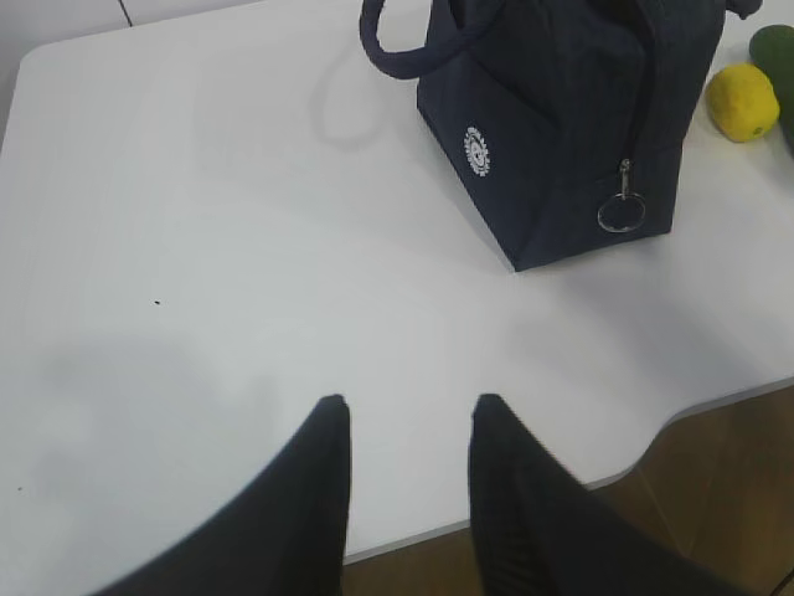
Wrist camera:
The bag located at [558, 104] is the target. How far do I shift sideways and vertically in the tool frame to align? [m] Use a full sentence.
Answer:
In gripper coordinates, pointing the fingers straight at the bag located at [558, 104] calls for a shift of 0.085 metres to the right and 0.041 metres up.
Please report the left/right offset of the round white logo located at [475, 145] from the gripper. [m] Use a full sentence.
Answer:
I need to move sideways to line up with the round white logo located at [475, 145], and the move is 0.051 metres to the right.
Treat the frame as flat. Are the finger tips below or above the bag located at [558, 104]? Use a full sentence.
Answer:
In the frame, the finger tips are below the bag located at [558, 104].
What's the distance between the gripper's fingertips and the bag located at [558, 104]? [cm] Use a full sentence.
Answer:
The bag located at [558, 104] lies roughly 26.5 centimetres from the fingertips.
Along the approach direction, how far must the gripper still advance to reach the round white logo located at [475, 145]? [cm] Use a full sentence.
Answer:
To be level with the round white logo located at [475, 145], the gripper must still advance 33.4 centimetres.
